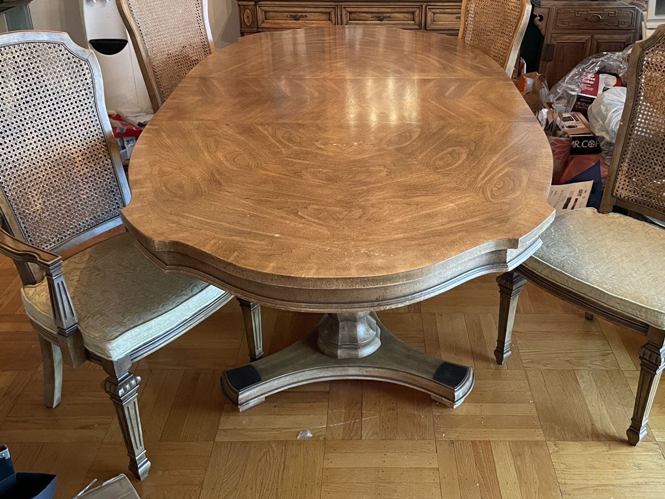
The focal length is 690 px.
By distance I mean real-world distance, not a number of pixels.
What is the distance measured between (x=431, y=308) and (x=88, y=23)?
2548 millimetres

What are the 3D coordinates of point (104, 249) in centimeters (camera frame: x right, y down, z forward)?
(-59, 0, 185)

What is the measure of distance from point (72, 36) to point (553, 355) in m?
3.28

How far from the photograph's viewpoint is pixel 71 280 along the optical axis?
173 cm

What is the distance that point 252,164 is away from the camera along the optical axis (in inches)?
62.7

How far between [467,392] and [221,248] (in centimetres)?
96

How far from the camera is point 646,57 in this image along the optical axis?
1752mm

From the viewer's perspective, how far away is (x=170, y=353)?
2182mm

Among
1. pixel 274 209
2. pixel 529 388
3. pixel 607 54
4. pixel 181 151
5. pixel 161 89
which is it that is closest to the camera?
pixel 274 209

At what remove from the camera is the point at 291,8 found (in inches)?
134

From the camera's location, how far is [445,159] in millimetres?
1590

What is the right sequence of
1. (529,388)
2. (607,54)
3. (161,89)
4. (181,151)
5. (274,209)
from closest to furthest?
(274,209) < (181,151) < (529,388) < (161,89) < (607,54)

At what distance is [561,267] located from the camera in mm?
1710

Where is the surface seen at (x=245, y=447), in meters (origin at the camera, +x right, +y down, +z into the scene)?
(-0.22, 0.51, 1.82)

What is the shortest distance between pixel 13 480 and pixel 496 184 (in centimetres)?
109

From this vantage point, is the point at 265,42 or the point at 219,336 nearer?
the point at 219,336

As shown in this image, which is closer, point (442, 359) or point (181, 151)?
point (181, 151)

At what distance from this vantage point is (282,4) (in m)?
3.39

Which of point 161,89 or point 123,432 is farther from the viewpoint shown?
point 161,89

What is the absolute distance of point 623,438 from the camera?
178cm

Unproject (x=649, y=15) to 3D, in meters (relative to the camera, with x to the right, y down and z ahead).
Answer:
(1.30, -0.96, 2.69)

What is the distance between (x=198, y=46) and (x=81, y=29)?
1696 mm

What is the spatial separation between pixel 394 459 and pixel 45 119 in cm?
122
